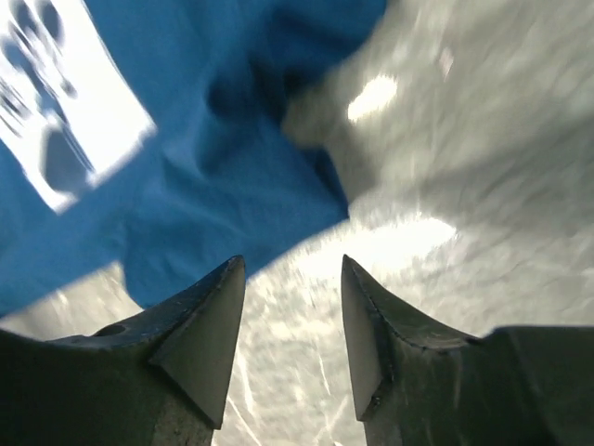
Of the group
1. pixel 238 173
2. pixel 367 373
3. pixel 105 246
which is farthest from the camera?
pixel 105 246

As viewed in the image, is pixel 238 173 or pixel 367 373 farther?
pixel 238 173

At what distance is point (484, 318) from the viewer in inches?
7.13

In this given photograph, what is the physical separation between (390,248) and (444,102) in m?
0.076

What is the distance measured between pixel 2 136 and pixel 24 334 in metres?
0.318

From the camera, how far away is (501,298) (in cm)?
17.4

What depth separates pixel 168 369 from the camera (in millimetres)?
68

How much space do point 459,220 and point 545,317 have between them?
59 mm

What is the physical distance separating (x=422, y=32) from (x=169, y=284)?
225mm

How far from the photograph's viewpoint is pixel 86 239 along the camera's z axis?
330mm

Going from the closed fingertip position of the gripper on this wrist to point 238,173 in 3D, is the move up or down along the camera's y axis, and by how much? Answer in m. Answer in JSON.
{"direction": "up", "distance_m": 0.043}

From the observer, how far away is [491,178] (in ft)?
0.518

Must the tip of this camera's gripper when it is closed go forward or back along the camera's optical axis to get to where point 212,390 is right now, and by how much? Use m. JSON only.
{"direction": "back", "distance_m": 0.050}

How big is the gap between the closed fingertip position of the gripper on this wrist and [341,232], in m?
0.062

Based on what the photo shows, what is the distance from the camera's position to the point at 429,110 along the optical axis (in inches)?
6.32

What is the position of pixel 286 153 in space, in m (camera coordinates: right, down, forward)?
(-0.009, -0.033, 0.180)

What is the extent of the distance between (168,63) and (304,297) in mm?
165

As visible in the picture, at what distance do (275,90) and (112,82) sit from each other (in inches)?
5.32

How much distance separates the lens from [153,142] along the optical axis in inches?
9.69

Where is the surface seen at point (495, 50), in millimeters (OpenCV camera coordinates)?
(75, -67, 141)

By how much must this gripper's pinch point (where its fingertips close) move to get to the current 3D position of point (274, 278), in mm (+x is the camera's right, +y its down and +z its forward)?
(-15, 19, 91)

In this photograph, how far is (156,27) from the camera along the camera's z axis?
21.1cm

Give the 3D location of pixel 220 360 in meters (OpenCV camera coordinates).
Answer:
(-0.025, 0.042, 0.109)

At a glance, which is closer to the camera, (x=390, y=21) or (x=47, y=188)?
(x=390, y=21)

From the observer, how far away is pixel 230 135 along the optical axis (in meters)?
0.179

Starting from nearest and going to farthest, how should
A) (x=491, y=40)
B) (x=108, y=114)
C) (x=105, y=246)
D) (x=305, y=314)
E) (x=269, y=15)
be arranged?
(x=491, y=40) < (x=269, y=15) < (x=305, y=314) < (x=108, y=114) < (x=105, y=246)

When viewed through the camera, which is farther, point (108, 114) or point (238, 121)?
point (108, 114)
